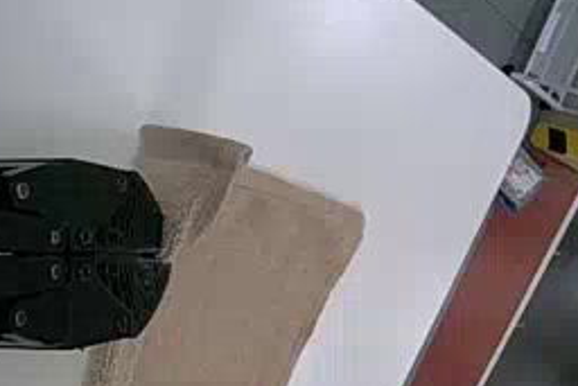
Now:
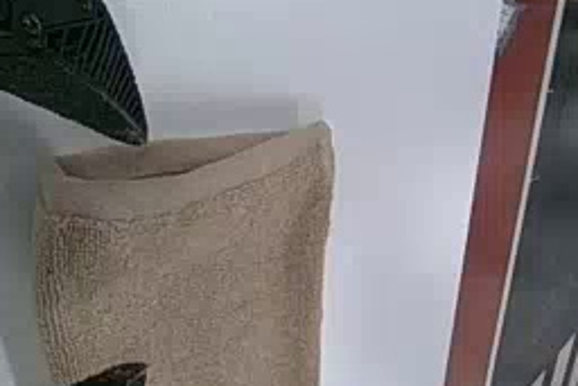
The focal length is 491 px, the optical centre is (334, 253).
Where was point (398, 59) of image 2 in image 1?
[393, 235]
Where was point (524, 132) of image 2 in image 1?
[523, 280]
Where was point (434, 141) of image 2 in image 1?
[404, 290]
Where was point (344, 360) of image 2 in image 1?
out of view
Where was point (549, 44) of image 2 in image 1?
[567, 213]
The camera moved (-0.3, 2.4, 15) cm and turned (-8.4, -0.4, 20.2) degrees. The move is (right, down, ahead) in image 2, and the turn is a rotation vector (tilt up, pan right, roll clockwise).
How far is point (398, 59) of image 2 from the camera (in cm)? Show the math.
Match in image 1: (393, 235)
Lens distortion: small
With the camera's turn undone = (393, 235) rotated by (8.4, 0.4, -20.2) degrees = (375, 143)
Parallax in y = 143 - 59 = 84 px
Pixels from centre = 143 - 253 = -110 px
Depth = (focal length * move down - pixels from centre * move ahead) / parallax = (491 * 2.4 - (-110) * 15) / 84 = (1178.4 - (-1650)) / 84 = 2828.4 / 84 = 33.7 cm
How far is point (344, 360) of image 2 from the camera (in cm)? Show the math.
Match in image 1: out of view, so can't triangulate
Estimated depth: about 39.2 cm
